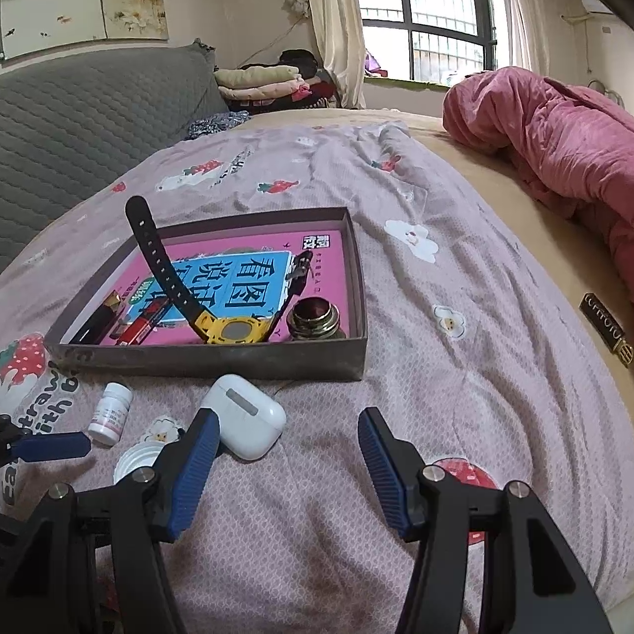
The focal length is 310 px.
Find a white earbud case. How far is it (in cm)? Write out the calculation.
Position in the image: (244, 415)
Edges: (222, 443), (261, 390)
Span in pixels = sqrt((261 - 222)^2 + (443 - 390)^2) = 66 px
True span ≈ 4.3 cm
Depth = focal length * true span / span in pixels = 310 * 4.3 / 66 = 20.2 cm
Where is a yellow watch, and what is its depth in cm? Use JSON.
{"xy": [234, 331], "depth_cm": 22.6}
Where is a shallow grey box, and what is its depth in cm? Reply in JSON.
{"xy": [215, 358], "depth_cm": 20.8}
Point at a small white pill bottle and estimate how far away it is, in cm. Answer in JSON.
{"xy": [111, 413], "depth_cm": 20.0}
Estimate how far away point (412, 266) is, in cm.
28.2
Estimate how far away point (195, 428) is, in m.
0.101
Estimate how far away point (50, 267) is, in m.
0.410
